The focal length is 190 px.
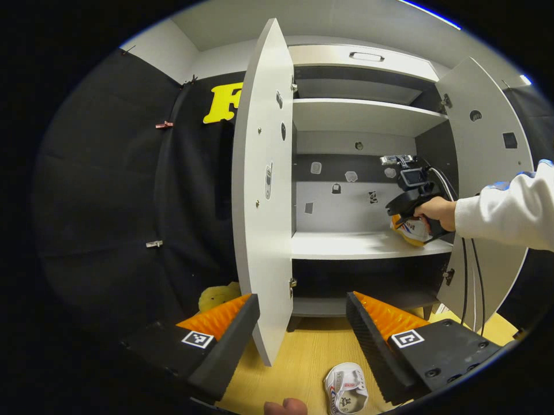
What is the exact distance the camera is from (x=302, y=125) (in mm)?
606

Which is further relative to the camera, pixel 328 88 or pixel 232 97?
pixel 232 97

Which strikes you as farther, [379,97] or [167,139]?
[167,139]

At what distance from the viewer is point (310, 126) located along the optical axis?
1.989ft

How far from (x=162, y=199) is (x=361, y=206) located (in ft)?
3.107

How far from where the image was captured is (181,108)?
854 millimetres

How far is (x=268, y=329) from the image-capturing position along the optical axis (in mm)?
242

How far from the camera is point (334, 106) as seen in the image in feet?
1.388

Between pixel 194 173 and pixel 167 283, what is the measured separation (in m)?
0.706

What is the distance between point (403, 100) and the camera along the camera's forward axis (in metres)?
0.489

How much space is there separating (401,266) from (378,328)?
0.701 metres

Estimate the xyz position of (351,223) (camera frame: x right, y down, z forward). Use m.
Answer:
(0.279, 0.069, 0.655)

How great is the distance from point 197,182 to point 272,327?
821 mm

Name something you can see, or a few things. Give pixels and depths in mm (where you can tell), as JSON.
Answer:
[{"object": "shoe", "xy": [410, 229], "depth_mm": 384}, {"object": "shelf", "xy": [349, 244], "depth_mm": 482}, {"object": "white sleeve", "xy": [517, 207]}]

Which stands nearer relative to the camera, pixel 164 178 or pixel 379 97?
pixel 379 97

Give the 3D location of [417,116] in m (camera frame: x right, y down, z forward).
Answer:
(0.403, -0.317, 0.364)

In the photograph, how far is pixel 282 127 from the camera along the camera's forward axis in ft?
1.034

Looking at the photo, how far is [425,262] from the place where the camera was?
1.545 feet
